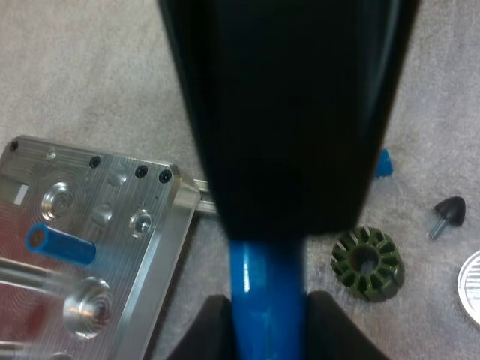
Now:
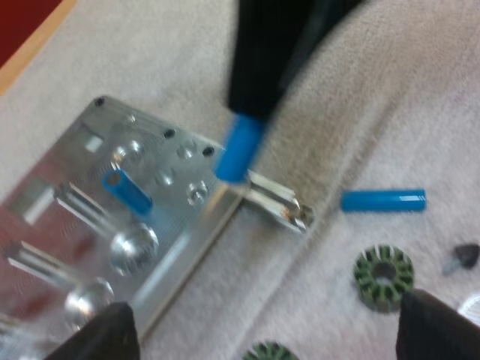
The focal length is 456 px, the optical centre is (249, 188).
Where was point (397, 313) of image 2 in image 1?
[392, 295]
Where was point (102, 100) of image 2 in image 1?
[16, 144]
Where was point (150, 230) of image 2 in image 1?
[101, 281]
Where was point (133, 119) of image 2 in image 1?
[53, 156]
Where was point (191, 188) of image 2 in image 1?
[132, 220]
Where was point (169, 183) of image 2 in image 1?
[109, 218]
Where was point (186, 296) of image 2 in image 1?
[164, 335]
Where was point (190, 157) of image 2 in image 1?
[122, 183]
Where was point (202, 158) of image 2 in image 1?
[136, 181]
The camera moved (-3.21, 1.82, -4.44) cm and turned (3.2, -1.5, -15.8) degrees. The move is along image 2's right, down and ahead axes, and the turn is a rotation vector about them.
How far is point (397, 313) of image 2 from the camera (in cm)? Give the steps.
Same point in image 1: (392, 295)
Lens distortion: small
With the camera's turn undone = (392, 295) rotated by (-3.2, 1.5, 15.8) degrees = (369, 361)
Parallax in y = 361 − 313 = 48 px
Pixels from centre = 361 − 188 = 173 px
Depth = (focal length × move down − pixels from centre × move ahead) / parallax = (456 × 1.82 − 173 × (-4.44)) / 48 = (829.92 − (-768.12)) / 48 = 1598.04 / 48 = 33.3 cm
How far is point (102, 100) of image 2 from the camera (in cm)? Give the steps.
Same point in image 1: (16, 144)
Lens distortion: small
With the camera's turn undone = (16, 144) rotated by (-3.2, 1.5, 15.8) degrees = (49, 111)
Parallax in x = 49 − 102 = -53 px
Pixels from centre = 49 − 249 = -200 px
Depth = (focal length × move right − pixels from centre × move ahead) / parallax = (456 × (-3.21) − (-200) × (-4.44)) / (-53) = (-1463.76 − 888) / (-53) = -2351.76 / (-53) = 44.4 cm
